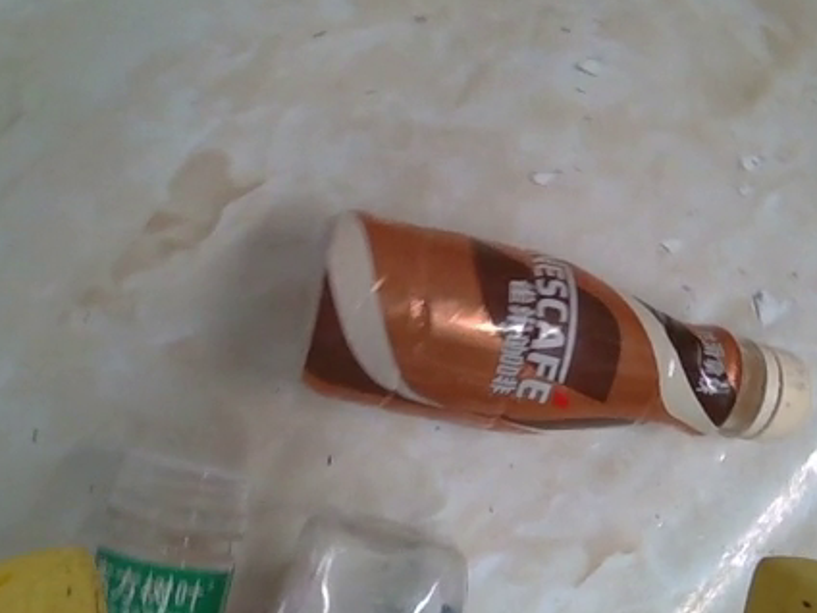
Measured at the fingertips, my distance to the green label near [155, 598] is 0.140 metres.
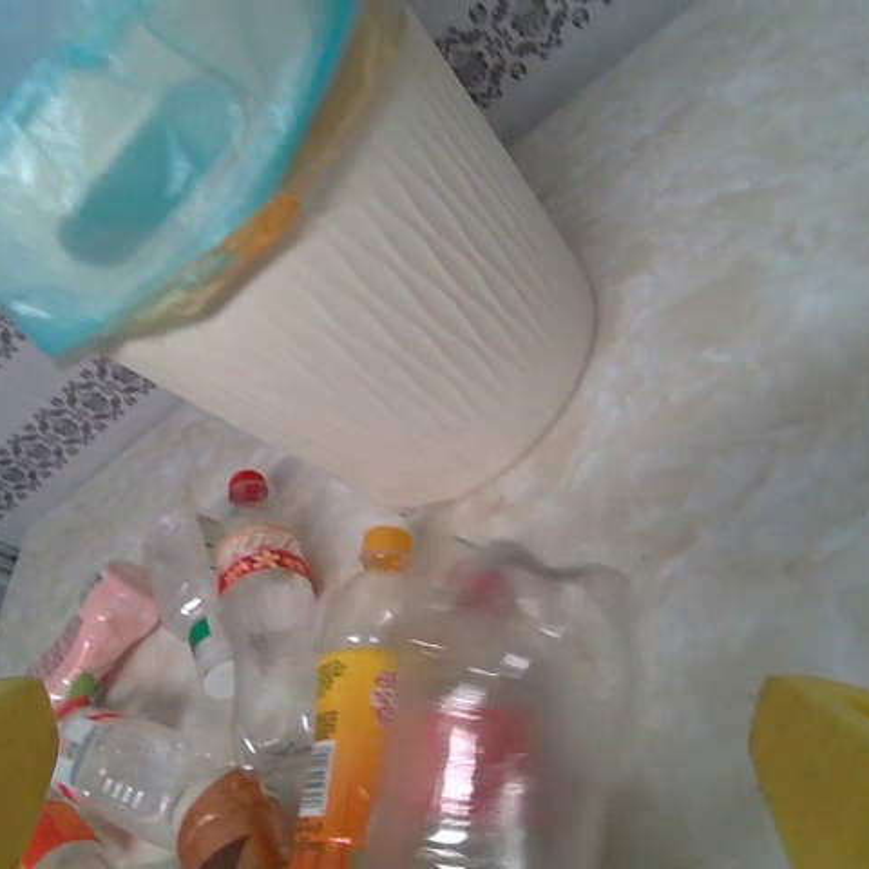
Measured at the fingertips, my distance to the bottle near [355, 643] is 0.279 metres.
